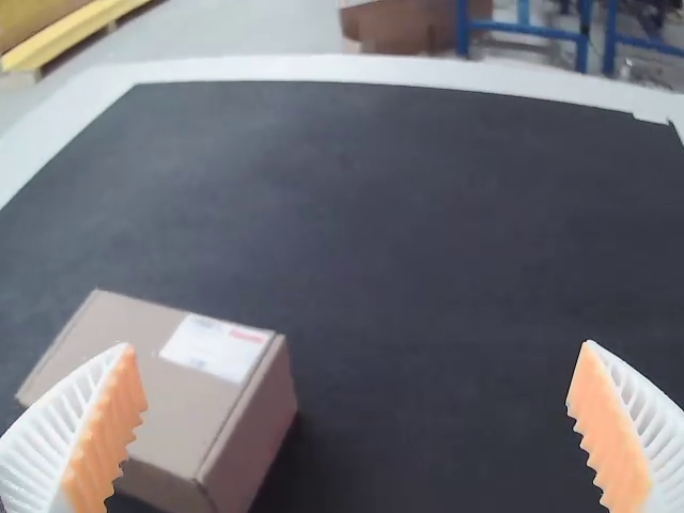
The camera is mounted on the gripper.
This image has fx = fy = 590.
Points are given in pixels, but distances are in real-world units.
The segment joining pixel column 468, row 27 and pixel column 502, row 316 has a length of 261.9 centimetres.
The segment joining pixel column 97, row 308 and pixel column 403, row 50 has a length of 267.5 centimetres.
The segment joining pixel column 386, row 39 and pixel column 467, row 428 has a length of 260.7 centimetres.
